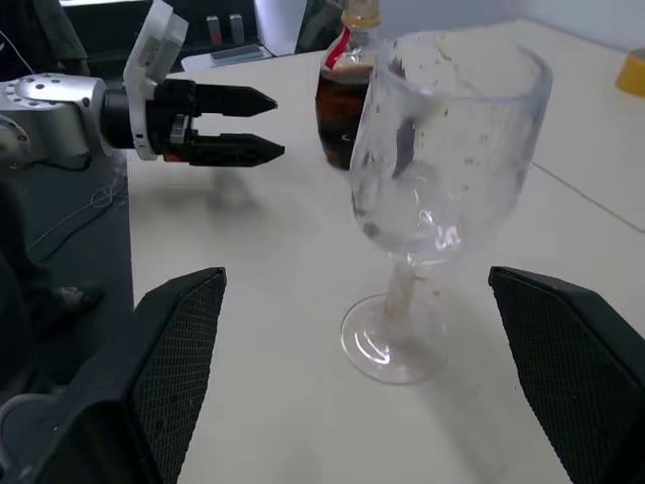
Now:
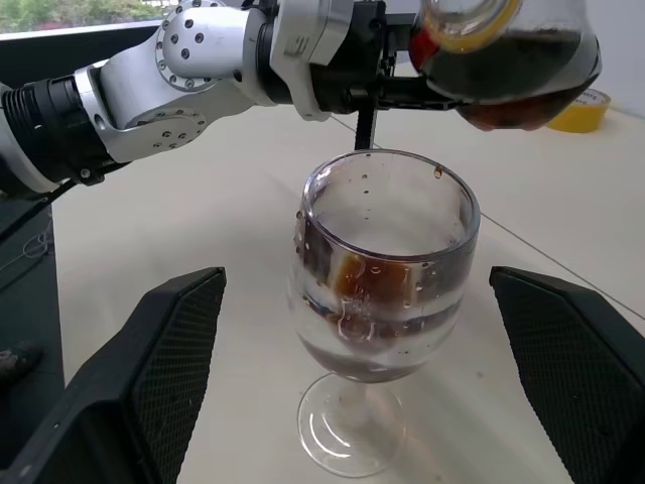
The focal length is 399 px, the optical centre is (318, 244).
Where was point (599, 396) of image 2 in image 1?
on the gripper
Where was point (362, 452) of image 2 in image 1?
[403, 363]
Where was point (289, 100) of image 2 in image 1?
moved
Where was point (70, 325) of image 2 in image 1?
[137, 234]
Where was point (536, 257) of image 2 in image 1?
[602, 210]
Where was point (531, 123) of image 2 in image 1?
moved
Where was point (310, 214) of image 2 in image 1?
moved
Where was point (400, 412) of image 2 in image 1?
[443, 334]
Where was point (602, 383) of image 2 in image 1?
on the gripper
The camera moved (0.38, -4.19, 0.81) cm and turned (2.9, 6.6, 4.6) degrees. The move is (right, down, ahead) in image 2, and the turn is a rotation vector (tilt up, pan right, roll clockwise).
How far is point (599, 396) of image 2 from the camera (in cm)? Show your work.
Match in image 1: it moves with the camera, so can't triangulate
Estimated depth ≈ 6.5 cm
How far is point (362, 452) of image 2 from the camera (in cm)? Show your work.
Match in image 1: (403, 363)
Lens distortion: small
Without the rotation = (403, 363) rotated by (-2.9, -6.6, -4.6) degrees = (367, 377)
Parallax in y = 377 - 452 = -75 px
Pixels from centre = 377 - 244 = 133 px
Depth = (focal length * move down - pixels from centre * move ahead) / parallax = (399 * (-4.19) - 133 * 0.81) / (-75) = (-1671.81 - 107.73) / (-75) = -1779.54 / (-75) = 23.7 cm
